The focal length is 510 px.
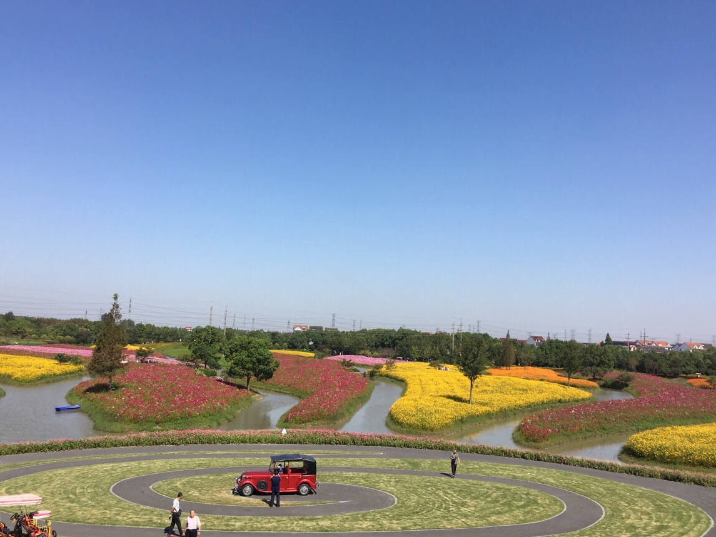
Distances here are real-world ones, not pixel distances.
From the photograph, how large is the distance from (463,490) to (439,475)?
12.5 feet

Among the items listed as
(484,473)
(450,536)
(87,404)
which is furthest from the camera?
(87,404)

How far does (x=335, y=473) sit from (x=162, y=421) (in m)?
24.1

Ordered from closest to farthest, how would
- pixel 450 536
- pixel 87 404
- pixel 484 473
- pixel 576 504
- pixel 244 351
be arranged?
pixel 450 536 < pixel 576 504 < pixel 484 473 < pixel 87 404 < pixel 244 351

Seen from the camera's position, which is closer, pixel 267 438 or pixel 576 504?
pixel 576 504

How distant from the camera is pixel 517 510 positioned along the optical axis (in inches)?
1040

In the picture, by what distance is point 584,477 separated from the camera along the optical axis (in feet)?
113

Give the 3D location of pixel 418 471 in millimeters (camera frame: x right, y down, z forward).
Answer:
(4081, 13864, 34852)

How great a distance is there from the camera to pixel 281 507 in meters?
25.4

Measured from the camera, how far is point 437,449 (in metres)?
42.5

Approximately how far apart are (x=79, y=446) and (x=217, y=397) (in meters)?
21.2

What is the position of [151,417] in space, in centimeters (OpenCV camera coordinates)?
(-2004, 1455, 4937)

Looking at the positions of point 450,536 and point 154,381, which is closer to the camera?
point 450,536

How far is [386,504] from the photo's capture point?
26570mm

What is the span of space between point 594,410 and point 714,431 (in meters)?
12.4

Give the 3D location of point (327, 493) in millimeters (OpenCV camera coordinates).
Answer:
(-1664, 12483, 28198)

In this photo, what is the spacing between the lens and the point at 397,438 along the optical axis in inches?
1717

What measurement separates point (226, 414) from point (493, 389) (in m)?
40.1

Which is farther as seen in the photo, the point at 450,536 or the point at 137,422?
the point at 137,422

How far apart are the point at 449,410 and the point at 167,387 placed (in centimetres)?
3280

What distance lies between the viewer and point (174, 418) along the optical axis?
50.1 m

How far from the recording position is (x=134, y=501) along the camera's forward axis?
995 inches

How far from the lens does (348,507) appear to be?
84.0ft
